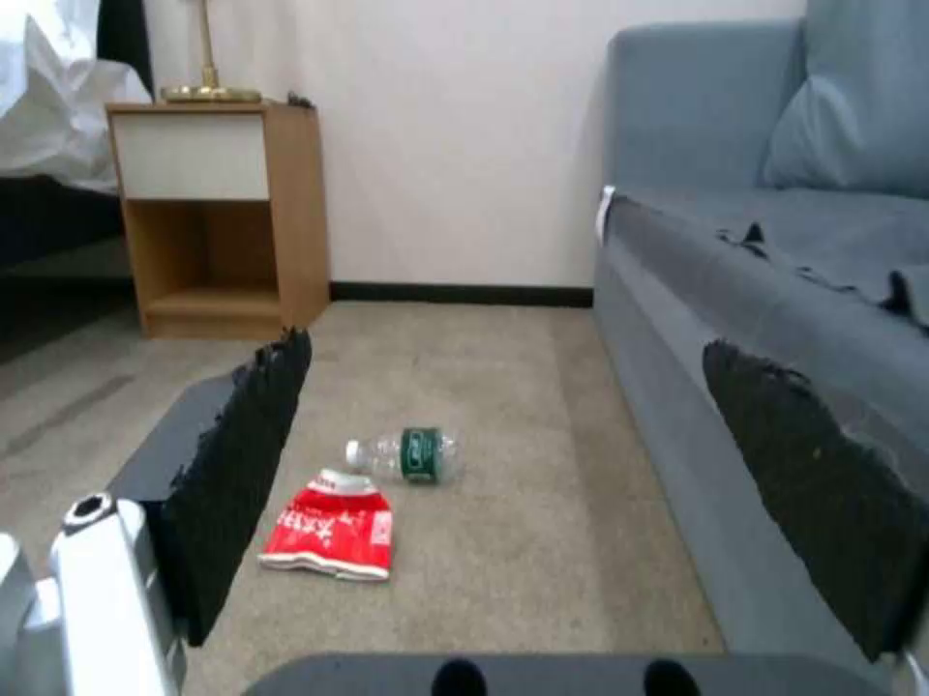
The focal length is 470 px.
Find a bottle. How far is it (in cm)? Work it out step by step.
Location: (421, 455)
Opposite edges: (345, 455), (456, 455)
Apparent span = 456 − 345 = 111 px
True span ≈ 17.7 cm
Depth = focal length × true span ÷ apparent span = 470 × 17.7 ÷ 111 = 74.9 cm
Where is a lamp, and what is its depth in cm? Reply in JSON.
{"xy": [189, 93], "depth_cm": 112.5}
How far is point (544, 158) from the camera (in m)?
1.380
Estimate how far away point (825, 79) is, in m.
1.008
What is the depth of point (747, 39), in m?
1.113
